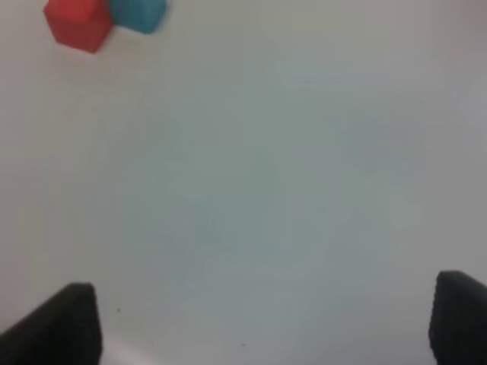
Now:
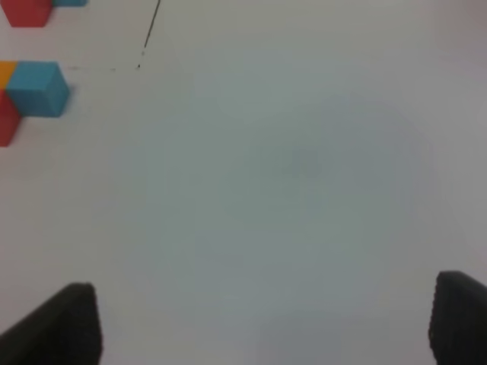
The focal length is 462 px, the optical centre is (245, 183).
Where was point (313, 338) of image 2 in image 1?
[363, 329]
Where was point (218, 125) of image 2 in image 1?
[310, 80]
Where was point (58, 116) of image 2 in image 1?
[149, 34]
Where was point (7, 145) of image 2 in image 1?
[94, 52]
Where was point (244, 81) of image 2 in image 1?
[349, 38]
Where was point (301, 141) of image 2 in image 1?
[396, 120]
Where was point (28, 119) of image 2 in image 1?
[119, 28]
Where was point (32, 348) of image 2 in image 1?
on the gripper
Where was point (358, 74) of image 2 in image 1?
[475, 58]
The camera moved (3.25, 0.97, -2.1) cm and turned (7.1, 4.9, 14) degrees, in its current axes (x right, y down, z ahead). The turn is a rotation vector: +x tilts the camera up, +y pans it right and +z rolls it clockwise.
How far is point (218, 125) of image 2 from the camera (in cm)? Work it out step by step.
Same point in image 1: (310, 80)
Lens distortion: small
Corrected for the turn = (310, 80) rotated by (-7.1, -4.9, -14) degrees = (250, 131)
Disparity in x = 250 - 218 = 32 px
Pixels from centre = 250 - 245 = 5 px
Depth = (focal length * move right - pixels from centre * move ahead) / disparity = (462 * 3.25 - 5 * (-2.1)) / 32 = (1501.5 - (-10.5)) / 32 = 1512 / 32 = 47.2 cm
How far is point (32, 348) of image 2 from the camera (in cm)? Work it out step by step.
Same point in image 1: it moves with the camera, so can't triangulate
Depth by eye ~ 8.8 cm
